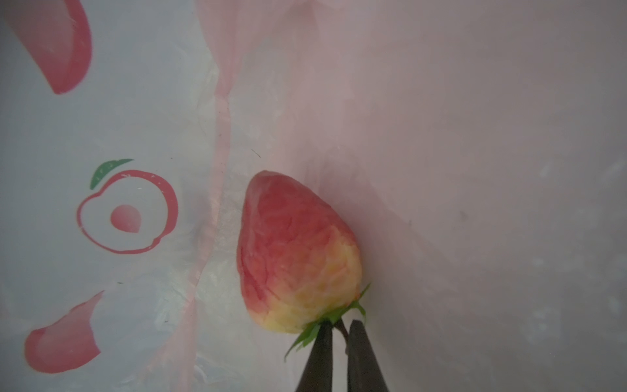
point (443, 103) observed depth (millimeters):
75
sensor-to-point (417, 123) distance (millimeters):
81
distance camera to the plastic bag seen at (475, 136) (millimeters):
70
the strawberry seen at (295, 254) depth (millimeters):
85
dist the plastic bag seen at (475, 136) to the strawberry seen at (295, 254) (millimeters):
72
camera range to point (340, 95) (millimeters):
102
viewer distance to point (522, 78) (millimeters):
61
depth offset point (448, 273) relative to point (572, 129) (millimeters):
24
